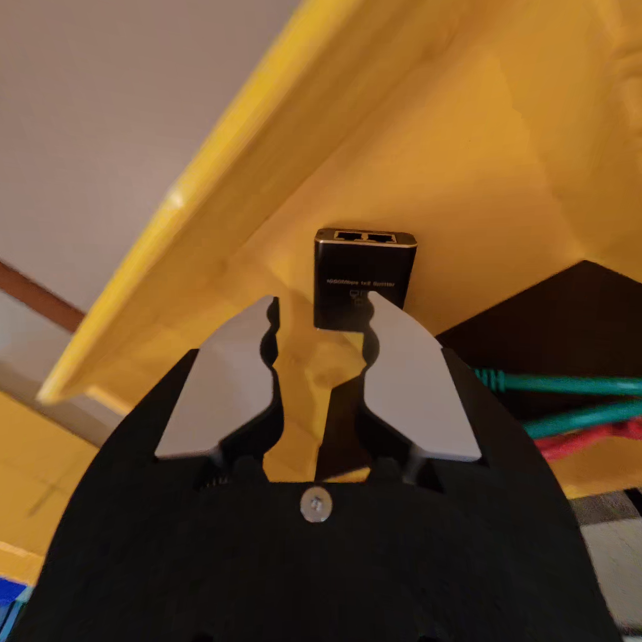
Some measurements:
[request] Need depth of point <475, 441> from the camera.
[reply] 2.5 inches, roughly.
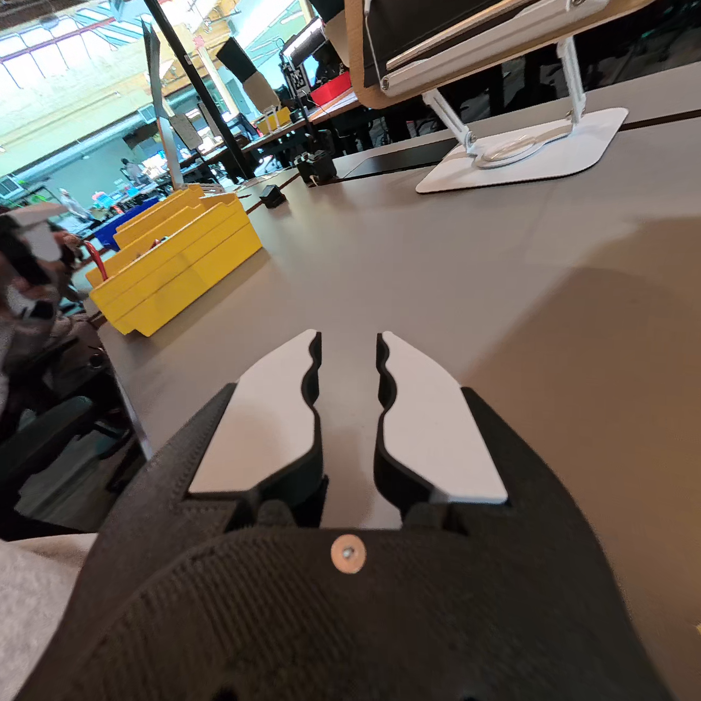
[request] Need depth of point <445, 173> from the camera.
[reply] 17.9 inches, roughly.
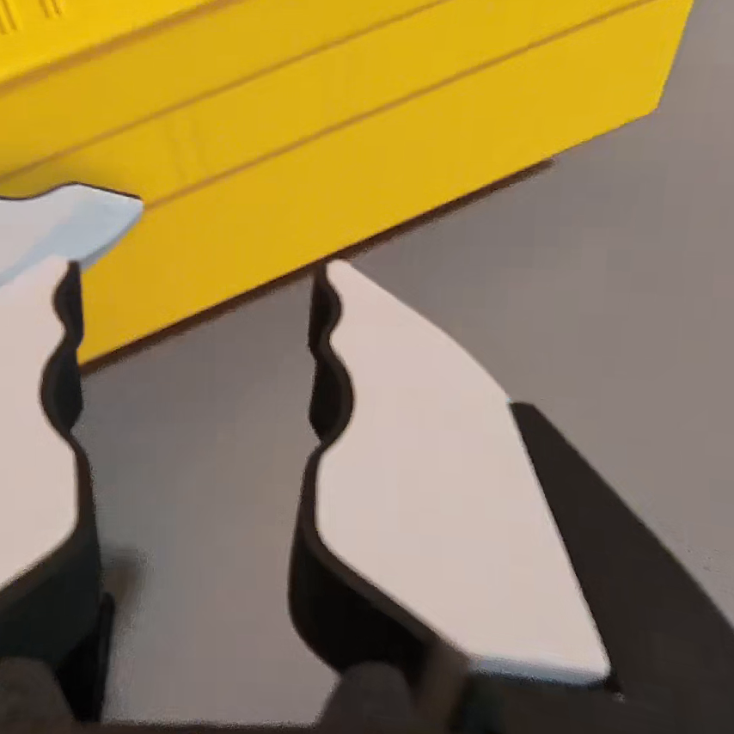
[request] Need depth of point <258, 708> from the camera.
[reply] 7.5 inches, roughly.
